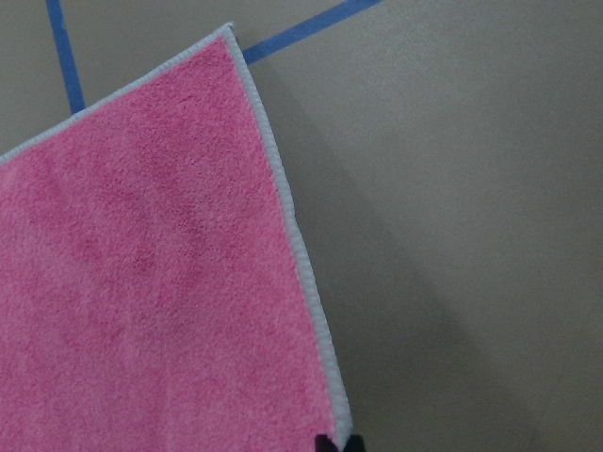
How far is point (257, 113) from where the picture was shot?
229mm

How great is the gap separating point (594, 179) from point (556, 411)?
0.102 metres

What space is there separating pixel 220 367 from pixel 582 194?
18.3cm

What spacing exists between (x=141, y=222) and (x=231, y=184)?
52 mm

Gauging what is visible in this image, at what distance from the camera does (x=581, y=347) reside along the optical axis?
0.180 m

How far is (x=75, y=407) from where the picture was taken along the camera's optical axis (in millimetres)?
223

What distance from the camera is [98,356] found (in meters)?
0.225

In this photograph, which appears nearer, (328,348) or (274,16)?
(328,348)

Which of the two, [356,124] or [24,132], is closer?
[356,124]

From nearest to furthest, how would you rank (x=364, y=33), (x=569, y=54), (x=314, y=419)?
1. (x=314, y=419)
2. (x=569, y=54)
3. (x=364, y=33)

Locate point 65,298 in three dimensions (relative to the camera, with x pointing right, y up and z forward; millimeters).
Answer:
(-128, -40, 235)

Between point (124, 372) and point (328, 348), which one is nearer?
point (328, 348)

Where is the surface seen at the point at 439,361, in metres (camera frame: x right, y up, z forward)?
(0.061, -0.060, 0.191)

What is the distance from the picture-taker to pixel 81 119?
0.259m

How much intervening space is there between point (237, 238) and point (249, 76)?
3.59 inches

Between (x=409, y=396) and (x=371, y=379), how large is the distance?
17mm

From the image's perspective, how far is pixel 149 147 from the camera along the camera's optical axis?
0.788 ft

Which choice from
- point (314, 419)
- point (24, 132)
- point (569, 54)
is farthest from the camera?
point (24, 132)

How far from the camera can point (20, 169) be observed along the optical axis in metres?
0.260

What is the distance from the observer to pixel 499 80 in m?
0.213

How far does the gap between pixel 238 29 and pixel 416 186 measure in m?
0.139

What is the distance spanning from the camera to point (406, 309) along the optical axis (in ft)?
0.653

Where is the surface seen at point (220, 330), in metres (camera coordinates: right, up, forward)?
(-0.039, -0.051, 0.208)
